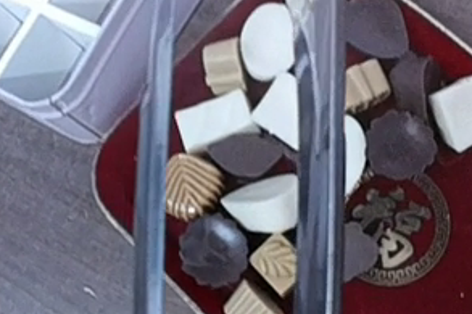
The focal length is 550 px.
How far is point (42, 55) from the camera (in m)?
0.249
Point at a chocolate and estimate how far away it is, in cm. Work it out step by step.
Pixel: (403, 147)
Opposite edges: (401, 111), (401, 179)
Apparent size = 179 - 111 = 68 px
True size ≈ 2.9 cm
Depth = focal length × true size / apparent size = 550 × 2.9 / 68 = 23.5 cm
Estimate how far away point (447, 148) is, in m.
0.232
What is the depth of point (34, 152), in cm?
27.9
